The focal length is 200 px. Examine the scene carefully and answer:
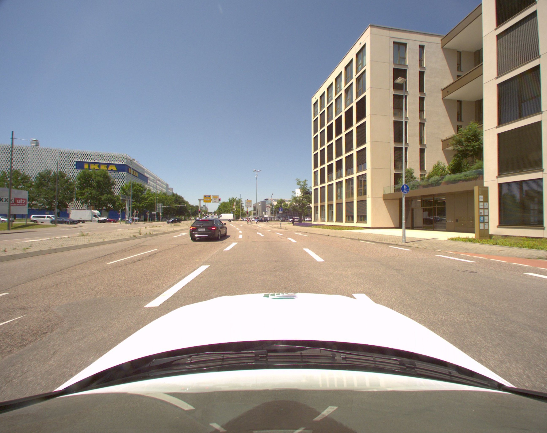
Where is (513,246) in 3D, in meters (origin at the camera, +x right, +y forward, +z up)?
(12.22, 10.58, -1.61)

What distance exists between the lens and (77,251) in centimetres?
898

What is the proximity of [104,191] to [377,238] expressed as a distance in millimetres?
93652

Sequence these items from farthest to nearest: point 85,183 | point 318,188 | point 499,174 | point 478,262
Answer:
point 85,183, point 318,188, point 499,174, point 478,262

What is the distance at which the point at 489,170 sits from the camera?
49.3 ft

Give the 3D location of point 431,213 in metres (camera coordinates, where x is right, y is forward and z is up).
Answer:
(21.11, 27.99, 0.21)

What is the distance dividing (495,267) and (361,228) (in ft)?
65.7

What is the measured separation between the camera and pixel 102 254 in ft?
27.8

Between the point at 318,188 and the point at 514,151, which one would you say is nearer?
the point at 514,151

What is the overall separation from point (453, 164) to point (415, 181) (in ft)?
12.4

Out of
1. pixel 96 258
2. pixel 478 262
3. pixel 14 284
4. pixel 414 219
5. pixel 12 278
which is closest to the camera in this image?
pixel 14 284

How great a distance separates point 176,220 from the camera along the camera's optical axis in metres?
50.9

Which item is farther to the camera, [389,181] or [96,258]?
[389,181]

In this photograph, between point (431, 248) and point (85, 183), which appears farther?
point (85, 183)

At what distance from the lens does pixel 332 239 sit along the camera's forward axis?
14.5m

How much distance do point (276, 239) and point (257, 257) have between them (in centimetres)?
674

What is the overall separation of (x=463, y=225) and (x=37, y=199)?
358 feet

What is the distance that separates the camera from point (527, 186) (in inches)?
529

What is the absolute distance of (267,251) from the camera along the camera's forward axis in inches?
335

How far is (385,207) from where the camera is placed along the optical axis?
87.8 feet

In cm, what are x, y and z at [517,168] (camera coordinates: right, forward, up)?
(1610, 1370, 309)

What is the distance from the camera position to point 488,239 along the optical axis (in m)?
12.2

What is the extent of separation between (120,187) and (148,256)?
286 feet
